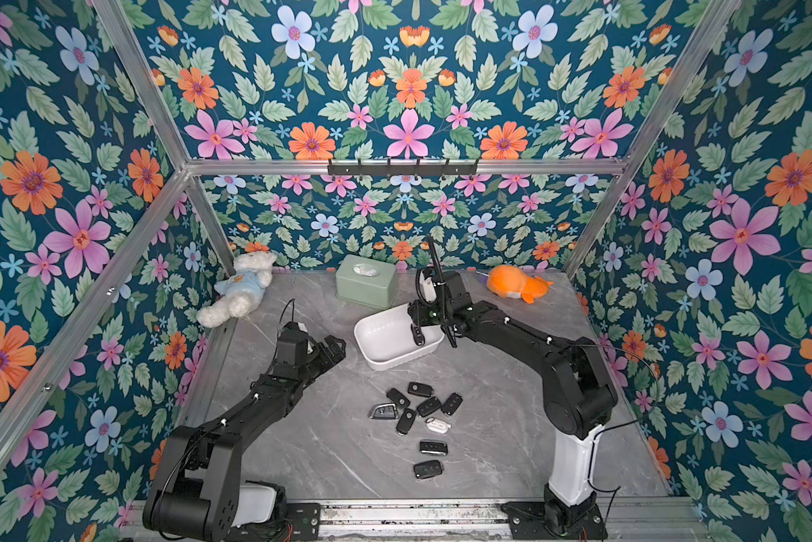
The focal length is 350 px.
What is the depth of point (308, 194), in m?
1.036
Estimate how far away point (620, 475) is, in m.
0.816
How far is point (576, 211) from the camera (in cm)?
107.5
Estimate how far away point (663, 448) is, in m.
0.858
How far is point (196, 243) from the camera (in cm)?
104.9
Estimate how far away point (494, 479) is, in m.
0.810
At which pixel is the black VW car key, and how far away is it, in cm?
(405, 422), 88.8 cm
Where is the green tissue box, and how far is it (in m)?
(361, 281), 1.086 m
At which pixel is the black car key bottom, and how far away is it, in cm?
(429, 468), 80.7 cm
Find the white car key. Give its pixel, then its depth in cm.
(440, 426), 87.5 cm
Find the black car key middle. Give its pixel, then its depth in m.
(419, 389), 0.941 m
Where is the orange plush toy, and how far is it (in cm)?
(503, 280), 110.4 cm
